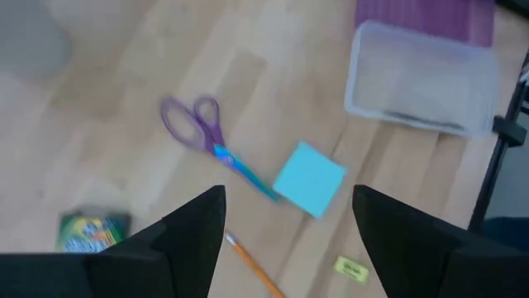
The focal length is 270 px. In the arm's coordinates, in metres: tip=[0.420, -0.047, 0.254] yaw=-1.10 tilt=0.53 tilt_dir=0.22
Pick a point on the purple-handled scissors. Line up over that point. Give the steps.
Purple-handled scissors: pixel (210, 144)
Where the gripper would land: (247, 196)
Error right in the image ≈ -0.051 m
Error up in the image ≈ 0.069 m
Image right, in the arm's axes = (cos(yaw), sin(yaw)) = (cos(-1.10), sin(-1.10)) = (0.454, -0.891)
Image up, in the arm's axes = (-sin(yaw), cos(yaw)) = (0.891, 0.454)
Move = error right * image right + error up * image up = -0.051 * (0.454, -0.891) + 0.069 * (0.891, 0.454) = (0.038, 0.077) m
Goal = tip + move = (0.420, -0.047) + (0.038, 0.077) = (0.458, 0.030) m
Length of the move = sqrt(0.038^2 + 0.077^2) = 0.086 m
Lined up before moving (within 0.02 m)? 0.086 >= 0.02, so no
